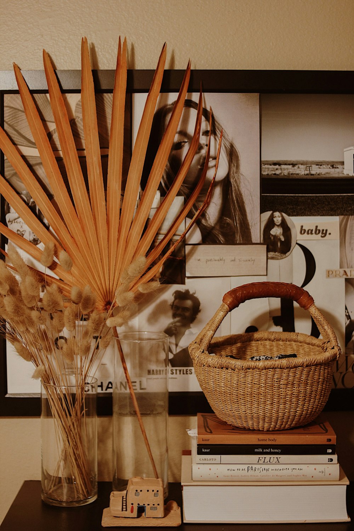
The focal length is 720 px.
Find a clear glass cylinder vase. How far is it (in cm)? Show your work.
Pixel: (140, 408)
Endpoints: (126, 488), (142, 332)
Size in pixels = √((142 - 126)² + (488 - 332)²) = 157 px
Real size ≈ 23.6 cm
Distance = focal length × real size / size in pixels = 720 × 23.6 / 157 = 108.2 cm
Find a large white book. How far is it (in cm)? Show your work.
Pixel: (262, 500)
Endpoints: (182, 498), (345, 503)
Size in pixels = √((345 - 182)² + (503 - 498)²) = 163 px
Real size ≈ 22.6 cm
Distance = focal length × real size / size in pixels = 720 × 22.6 / 163 = 99.8 cm
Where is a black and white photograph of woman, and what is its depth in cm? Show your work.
Pixel: (232, 163)
Endpoints: (190, 95), (238, 241)
Size in pixels = √((238 - 190)² + (241 - 95)²) = 154 px
Real size ≈ 24.9 cm
Distance = focal length × real size / size in pixels = 720 × 24.9 / 154 = 116.4 cm
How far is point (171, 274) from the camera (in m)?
1.163
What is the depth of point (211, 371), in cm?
100.6
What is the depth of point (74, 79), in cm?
114.3
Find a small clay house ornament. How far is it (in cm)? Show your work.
Pixel: (141, 505)
Endpoints: (103, 509), (177, 505)
Size in pixels = √((177 - 103)² + (509 - 505)²) = 74 px
Real size ≈ 10.4 cm
Distance = focal length × real size / size in pixels = 720 × 10.4 / 74 = 101.2 cm
